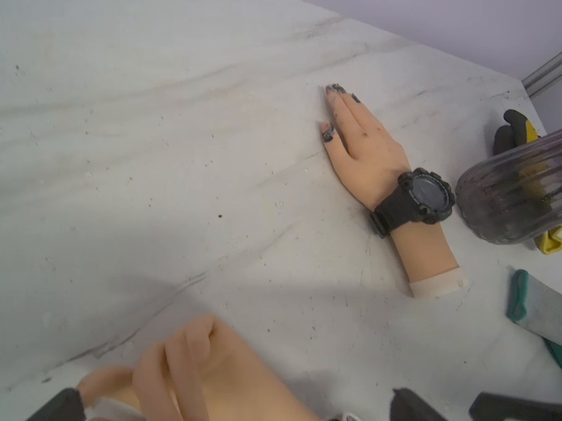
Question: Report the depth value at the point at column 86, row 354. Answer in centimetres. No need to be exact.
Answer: 18 centimetres

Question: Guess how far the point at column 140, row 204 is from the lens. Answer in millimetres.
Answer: 242 millimetres

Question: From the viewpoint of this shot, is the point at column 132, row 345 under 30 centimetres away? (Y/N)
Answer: Y

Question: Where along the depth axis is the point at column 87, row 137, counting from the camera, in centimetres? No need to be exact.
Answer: 25 centimetres

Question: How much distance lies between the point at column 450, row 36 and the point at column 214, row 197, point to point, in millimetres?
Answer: 546 millimetres

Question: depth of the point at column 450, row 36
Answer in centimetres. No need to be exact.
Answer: 60 centimetres

